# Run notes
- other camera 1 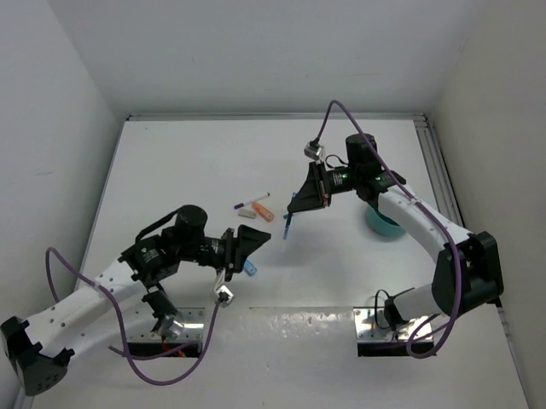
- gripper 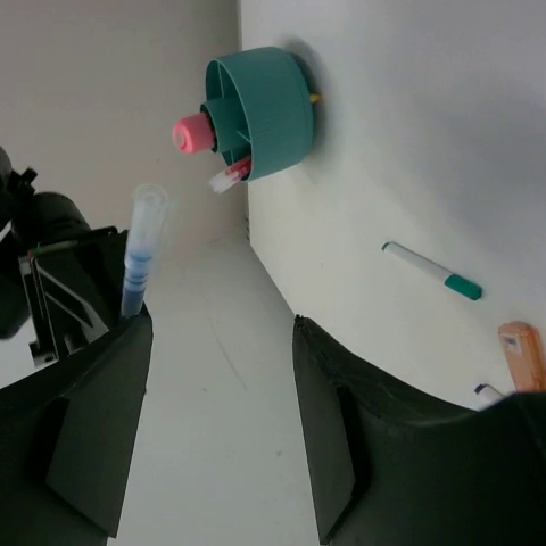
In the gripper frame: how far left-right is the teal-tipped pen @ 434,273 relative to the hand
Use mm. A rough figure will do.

right 190 mm

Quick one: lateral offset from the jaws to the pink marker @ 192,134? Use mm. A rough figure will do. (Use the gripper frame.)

left 43 mm

